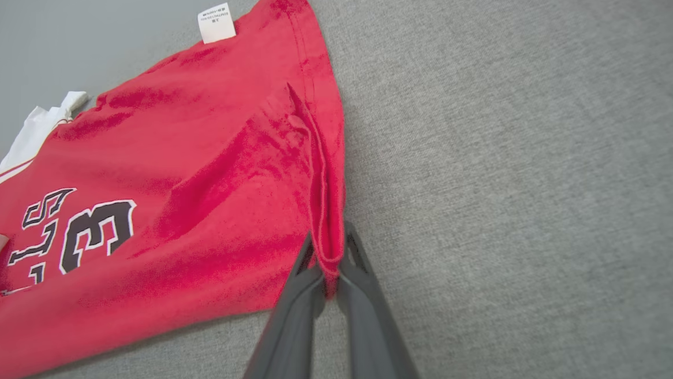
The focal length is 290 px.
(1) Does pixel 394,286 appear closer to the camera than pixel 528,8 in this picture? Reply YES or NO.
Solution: YES
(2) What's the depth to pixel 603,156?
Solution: The camera is separated from pixel 603,156 by 103 mm.
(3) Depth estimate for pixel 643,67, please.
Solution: Pixel 643,67 has a depth from the camera of 109 mm.
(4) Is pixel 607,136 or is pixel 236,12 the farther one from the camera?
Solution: Between pixel 607,136 and pixel 236,12, the object deeper in the scene is pixel 236,12.
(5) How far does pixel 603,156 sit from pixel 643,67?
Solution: A string stretched from pixel 643,67 to pixel 603,156 would measure 42 mm.
